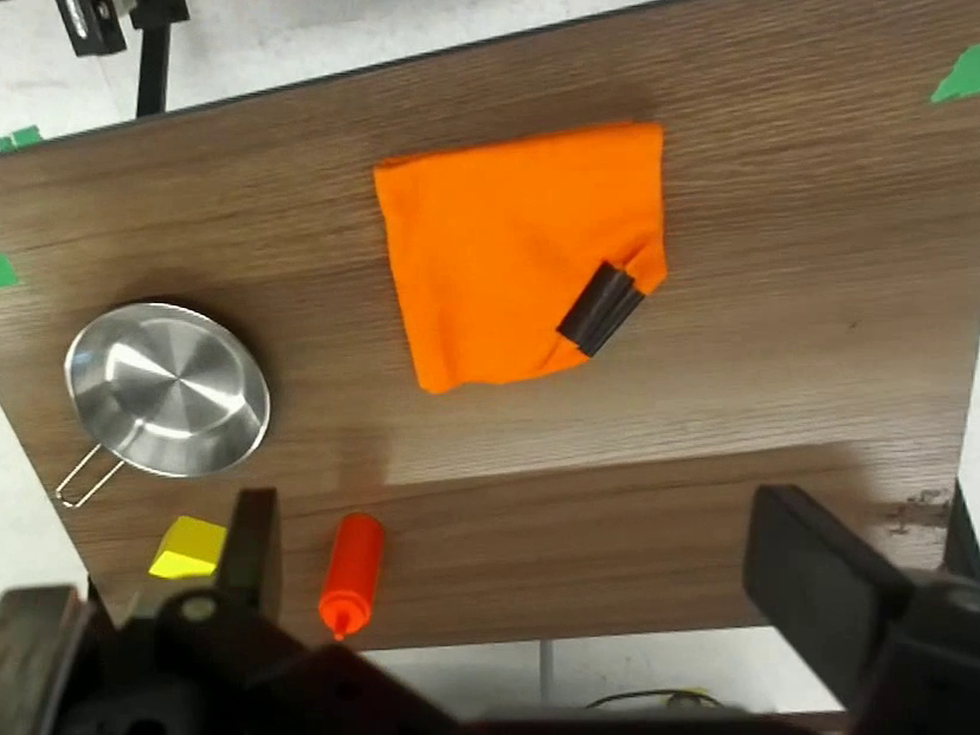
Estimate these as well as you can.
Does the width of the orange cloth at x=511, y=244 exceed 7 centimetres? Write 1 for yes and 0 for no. 1
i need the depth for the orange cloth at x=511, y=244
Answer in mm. About 505 millimetres.
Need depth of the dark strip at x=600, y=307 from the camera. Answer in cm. About 50.6 centimetres.
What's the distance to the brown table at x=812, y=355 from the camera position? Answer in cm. About 53.4 centimetres.
